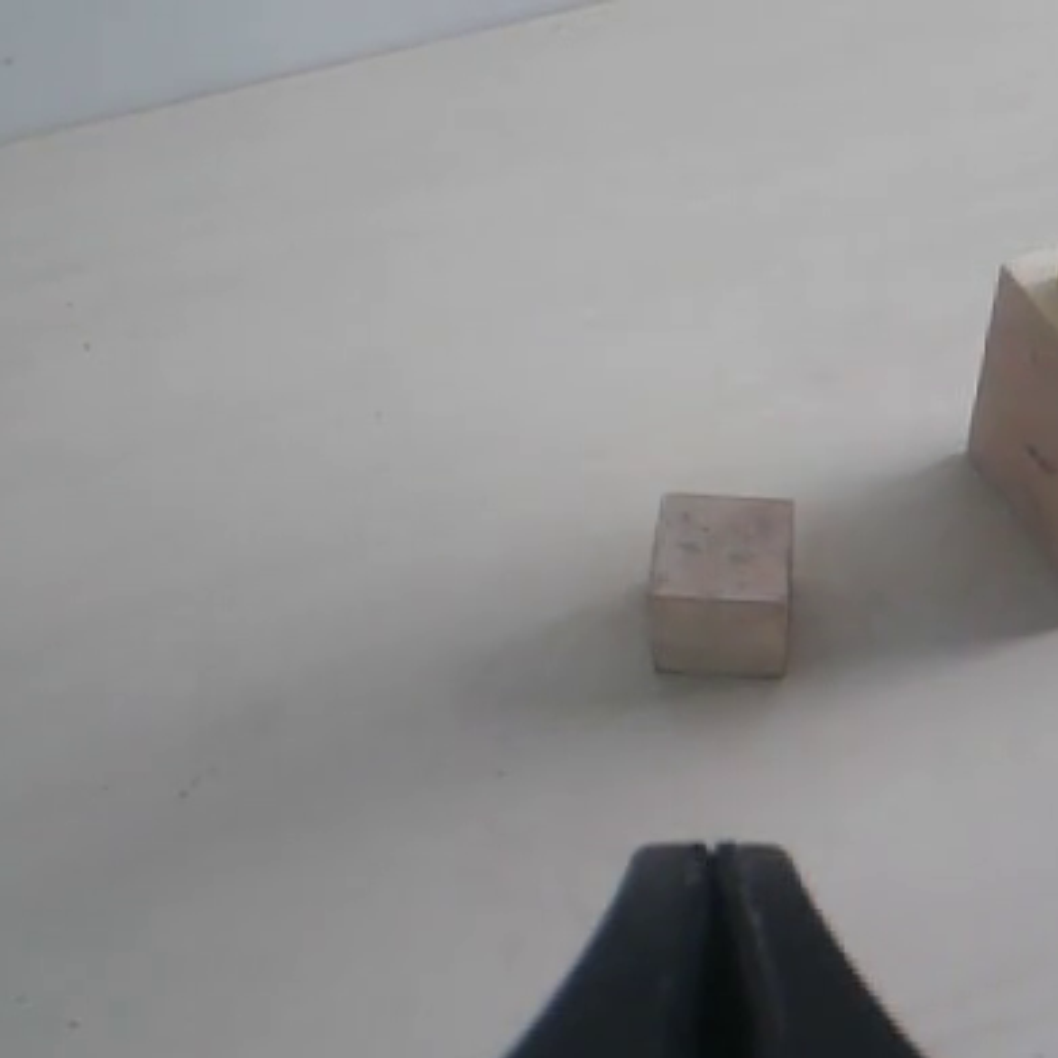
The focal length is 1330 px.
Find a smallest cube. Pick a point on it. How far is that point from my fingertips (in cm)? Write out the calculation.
Where the fingertips would meet: at (727, 943), depth ≈ 12.0 cm
Smallest cube: at (723, 547), depth ≈ 38.3 cm
Forward = object depth − fingertip depth = 38.3 − 12.0 = 26.3 cm
Right of the fingertips ≈ 0.3 cm
Down from the fingertips ≈ -4.4 cm
Straight-line distance = √(forward² + right² + down²) = √(26.3² + 0.3² + (-4.4)²) = 26.7 cm
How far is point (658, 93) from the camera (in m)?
0.588
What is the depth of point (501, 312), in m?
0.504
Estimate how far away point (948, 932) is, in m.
0.351
